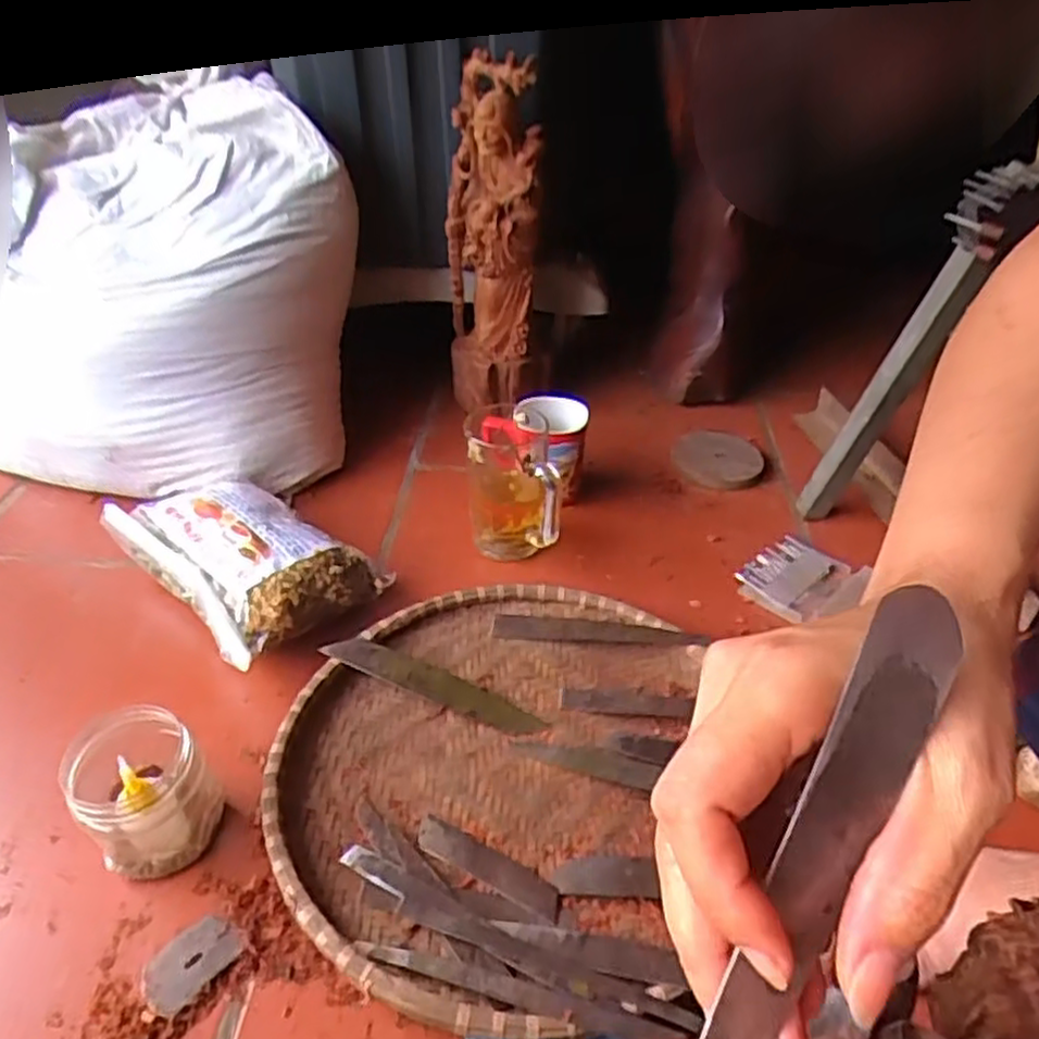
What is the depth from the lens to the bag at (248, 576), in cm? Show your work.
Edges: (105, 502), (252, 664)
Real size parallel to the image plane ≈ 19.1 cm
Apparent size = √((252 − 105)² + (664 − 502)²) = 219 px
Focal length ≈ 790 px
Distance = focal length × real size ÷ apparent size = 790 × 19.1 ÷ 219 = 68.9 cm
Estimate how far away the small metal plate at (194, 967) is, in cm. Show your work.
Edges: (147, 1007), (232, 922)
Real size parallel to the image plane ≈ 6.8 cm
Apparent size = √((232 − 147)² + (1007 − 922)²) = 120 px
Distance = focal length × real size ÷ apparent size = 790 × 6.8 ÷ 120 = 44.8 cm
